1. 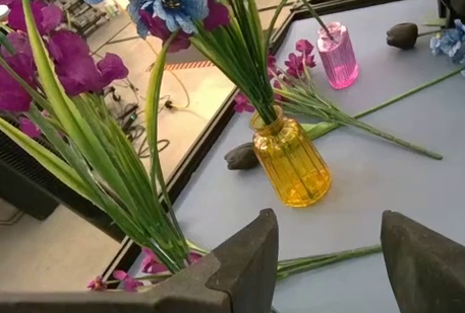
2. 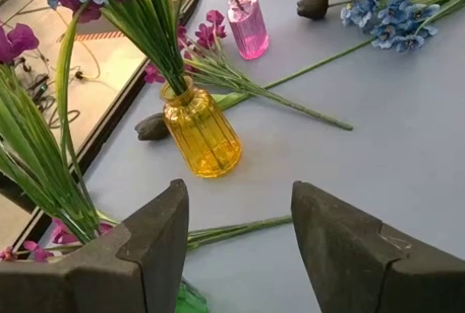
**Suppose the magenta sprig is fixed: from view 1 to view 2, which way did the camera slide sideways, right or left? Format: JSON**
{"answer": "right"}

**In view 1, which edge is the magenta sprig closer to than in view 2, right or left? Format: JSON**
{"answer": "right"}

